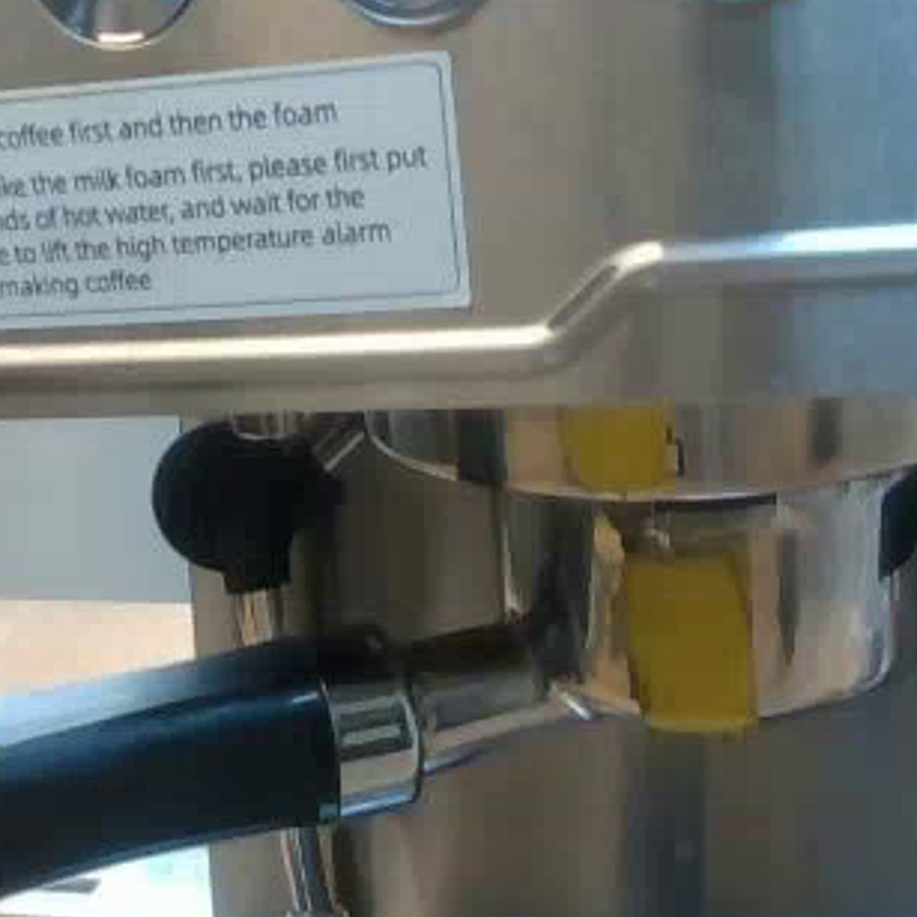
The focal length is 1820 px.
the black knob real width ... 3 cm.
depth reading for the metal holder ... 24 cm.
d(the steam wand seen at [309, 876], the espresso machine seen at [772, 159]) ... 20 cm.
